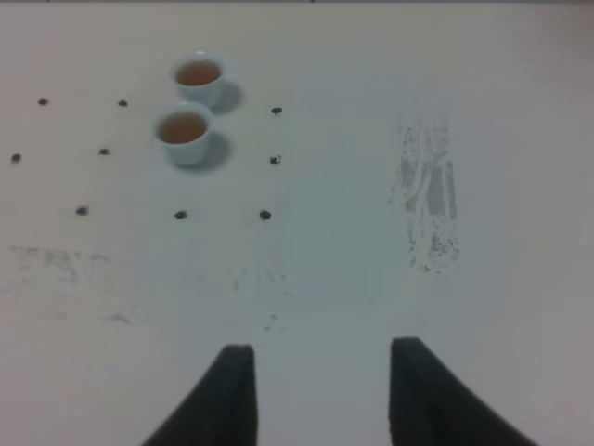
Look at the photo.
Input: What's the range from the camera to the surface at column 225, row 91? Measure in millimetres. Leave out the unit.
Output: 589
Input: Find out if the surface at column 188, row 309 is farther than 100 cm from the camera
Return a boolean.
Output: False
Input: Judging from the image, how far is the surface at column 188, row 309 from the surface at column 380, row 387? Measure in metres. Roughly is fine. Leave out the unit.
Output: 0.15
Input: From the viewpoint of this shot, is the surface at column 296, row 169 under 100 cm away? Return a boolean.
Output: True
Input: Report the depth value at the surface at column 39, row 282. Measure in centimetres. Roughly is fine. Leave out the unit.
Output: 45
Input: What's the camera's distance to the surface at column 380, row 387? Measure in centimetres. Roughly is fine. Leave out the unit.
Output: 38
